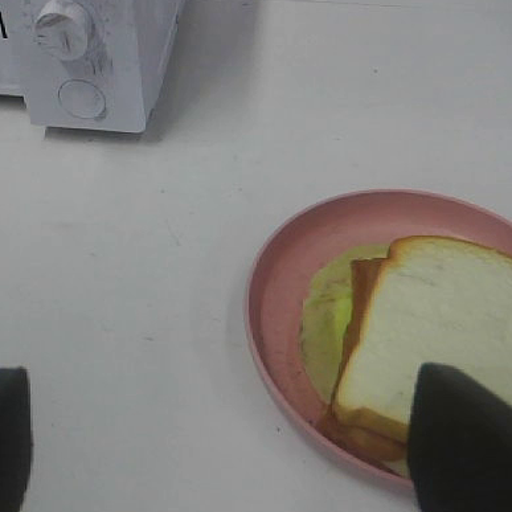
Q1. how far in front of the tool tip is the pink plate at pixel x=314, y=237, along the approach
(in cm) A rough figure will do.
A1. 32 centimeters.

Q2. Are the gripper fingertips closer than 86 centimeters to the microwave at pixel x=69, y=29? Return a boolean.
A2. True

Q3. Which way is the round button at pixel x=81, y=98 from the gripper, left or right?
A3. Left.

Q4. Which way, and how far, should the hand shift sideways to be centered on the pink plate at pixel x=314, y=237, in cm? A rough figure will do.
A4. Right 7 centimeters.

